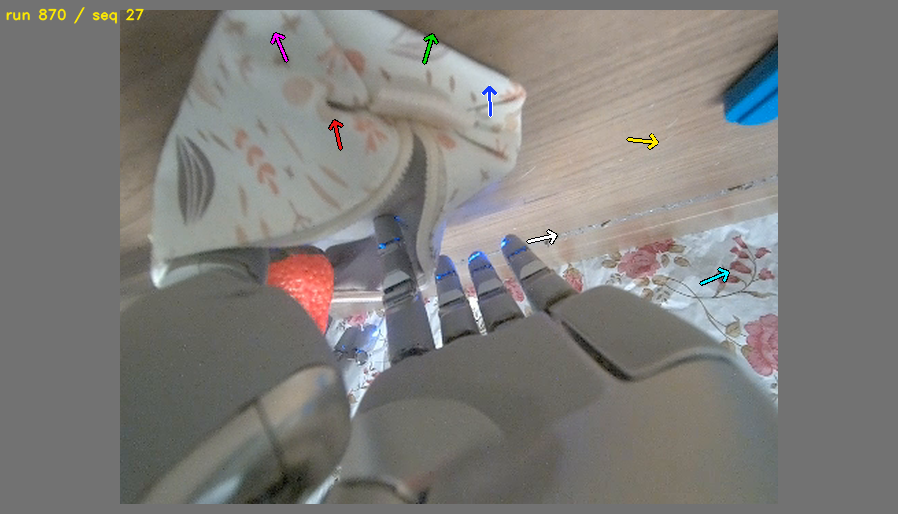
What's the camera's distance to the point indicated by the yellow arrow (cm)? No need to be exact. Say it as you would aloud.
seventeen centimetres
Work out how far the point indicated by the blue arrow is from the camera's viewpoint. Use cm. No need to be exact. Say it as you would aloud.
nine centimetres
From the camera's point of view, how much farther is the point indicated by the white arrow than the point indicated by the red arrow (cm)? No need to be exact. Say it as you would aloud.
twenty-five centimetres
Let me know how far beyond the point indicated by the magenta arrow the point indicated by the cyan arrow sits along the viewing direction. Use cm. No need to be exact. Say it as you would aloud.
forty-two centimetres
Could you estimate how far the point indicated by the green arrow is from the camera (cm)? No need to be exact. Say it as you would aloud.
eight centimetres
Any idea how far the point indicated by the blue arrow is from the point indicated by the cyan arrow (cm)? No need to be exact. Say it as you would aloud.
fifty-nine centimetres
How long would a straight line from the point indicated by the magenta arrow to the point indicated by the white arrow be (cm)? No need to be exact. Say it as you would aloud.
thirty centimetres
